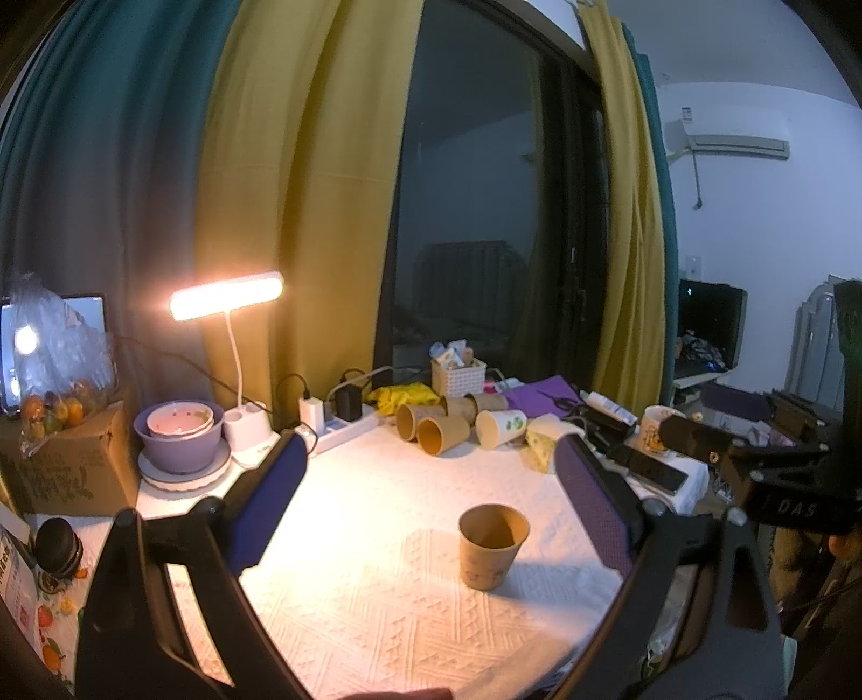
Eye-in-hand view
Turn the picture a quarter turn clockwise: would the brown paper cup @ (441, 433) be below or above the desk lamp @ (249, 436)? Format: JSON
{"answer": "below"}
If someone who confuses left with right were asked to point at the object on the left here, which would they point at, the brown paper cup @ (441, 433) or the desk lamp @ (249, 436)? Format: JSON
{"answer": "the brown paper cup"}
